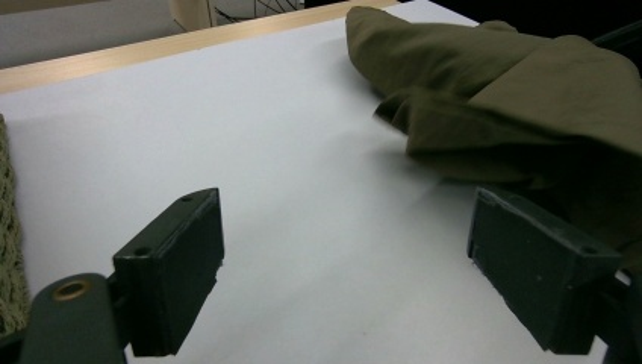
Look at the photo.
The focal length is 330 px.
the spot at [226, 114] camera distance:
0.307 metres
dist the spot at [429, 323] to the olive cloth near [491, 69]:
0.190 metres
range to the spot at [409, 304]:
0.196 metres
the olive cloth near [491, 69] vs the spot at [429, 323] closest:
the spot at [429, 323]
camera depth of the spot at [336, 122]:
0.312 metres
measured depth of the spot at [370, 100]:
0.340 metres
